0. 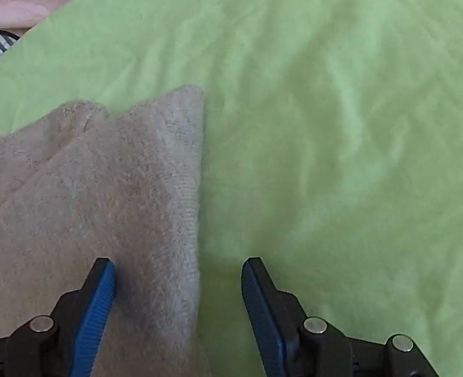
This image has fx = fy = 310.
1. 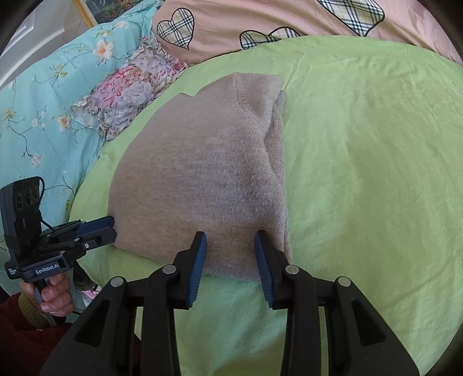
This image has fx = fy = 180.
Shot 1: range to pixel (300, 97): 237 millimetres.
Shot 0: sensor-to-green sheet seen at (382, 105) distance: 123 millimetres.
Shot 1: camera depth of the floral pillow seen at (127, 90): 488 millimetres.
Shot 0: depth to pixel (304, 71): 145 millimetres.
